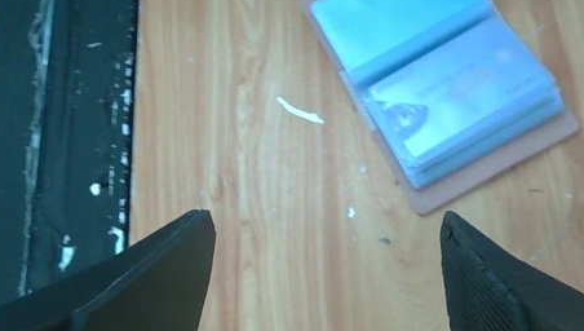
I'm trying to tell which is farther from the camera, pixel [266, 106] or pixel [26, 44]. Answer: Pixel [26, 44]
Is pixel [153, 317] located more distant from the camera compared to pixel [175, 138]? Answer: No
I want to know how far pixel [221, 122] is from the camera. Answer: Approximately 35.6 centimetres
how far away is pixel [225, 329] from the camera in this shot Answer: Approximately 31.8 centimetres
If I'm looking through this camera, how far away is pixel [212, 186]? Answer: Approximately 34.5 centimetres
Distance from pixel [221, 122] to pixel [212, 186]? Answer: Approximately 4.2 centimetres
